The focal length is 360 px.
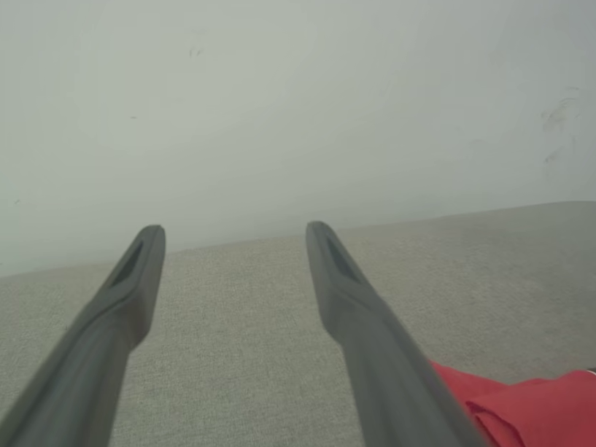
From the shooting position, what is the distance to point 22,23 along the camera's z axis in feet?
1.439

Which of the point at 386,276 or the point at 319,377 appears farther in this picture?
the point at 386,276

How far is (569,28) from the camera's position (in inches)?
27.78

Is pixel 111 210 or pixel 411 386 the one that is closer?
pixel 411 386

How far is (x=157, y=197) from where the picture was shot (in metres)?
0.604

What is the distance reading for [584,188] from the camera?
0.906 metres

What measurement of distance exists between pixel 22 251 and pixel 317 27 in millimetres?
629

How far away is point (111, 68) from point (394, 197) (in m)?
0.563

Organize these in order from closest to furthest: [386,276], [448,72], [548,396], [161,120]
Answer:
[548,396], [386,276], [161,120], [448,72]

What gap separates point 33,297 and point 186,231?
297 mm

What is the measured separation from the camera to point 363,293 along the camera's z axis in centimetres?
7.7

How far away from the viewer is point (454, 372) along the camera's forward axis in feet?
0.945

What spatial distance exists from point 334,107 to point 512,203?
490 millimetres

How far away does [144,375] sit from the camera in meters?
0.277

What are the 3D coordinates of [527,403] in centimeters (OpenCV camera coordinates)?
(13.0, 10.3, 22.1)

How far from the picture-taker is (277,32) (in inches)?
21.63

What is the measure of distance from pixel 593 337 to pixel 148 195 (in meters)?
0.591

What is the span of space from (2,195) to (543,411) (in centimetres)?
70.6

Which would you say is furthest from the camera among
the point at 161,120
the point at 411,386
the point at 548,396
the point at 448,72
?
the point at 448,72

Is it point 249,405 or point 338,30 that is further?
point 338,30

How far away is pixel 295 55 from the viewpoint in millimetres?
573

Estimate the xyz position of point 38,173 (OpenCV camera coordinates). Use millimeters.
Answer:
(-418, -80, 529)

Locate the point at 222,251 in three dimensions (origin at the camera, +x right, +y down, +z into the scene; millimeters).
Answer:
(-100, 37, 469)
